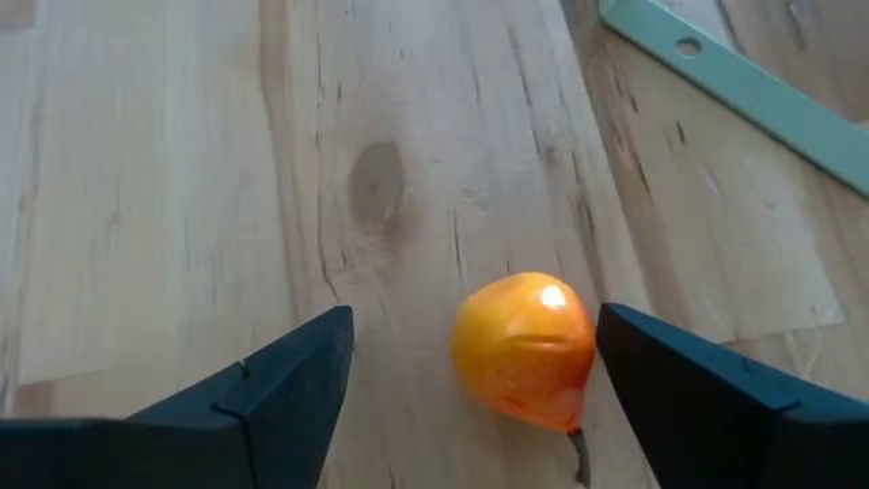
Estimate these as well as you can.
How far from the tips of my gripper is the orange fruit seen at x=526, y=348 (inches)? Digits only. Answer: 1.0
